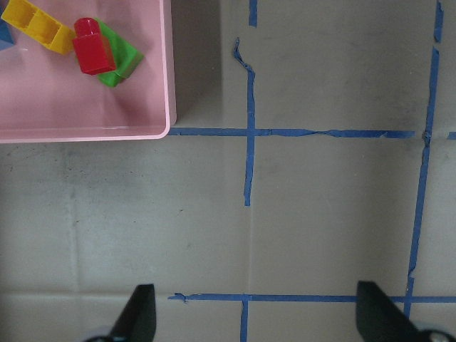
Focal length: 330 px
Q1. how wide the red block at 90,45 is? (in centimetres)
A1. 4 cm

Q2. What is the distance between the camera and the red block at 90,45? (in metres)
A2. 0.37 m

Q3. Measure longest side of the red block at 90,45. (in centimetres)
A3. 6 cm

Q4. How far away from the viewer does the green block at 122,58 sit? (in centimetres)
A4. 40 cm

